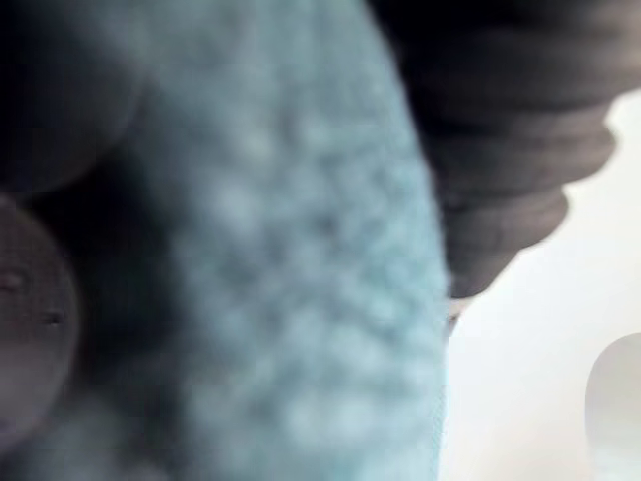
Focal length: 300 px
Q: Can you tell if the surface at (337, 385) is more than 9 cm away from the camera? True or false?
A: False.
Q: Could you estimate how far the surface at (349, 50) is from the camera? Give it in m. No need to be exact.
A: 0.07 m.
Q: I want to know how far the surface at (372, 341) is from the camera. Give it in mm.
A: 62 mm.
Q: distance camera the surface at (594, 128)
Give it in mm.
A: 97 mm.
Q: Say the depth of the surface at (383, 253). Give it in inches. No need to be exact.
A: 3 in.
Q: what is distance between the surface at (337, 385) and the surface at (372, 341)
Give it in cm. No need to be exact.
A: 1 cm.
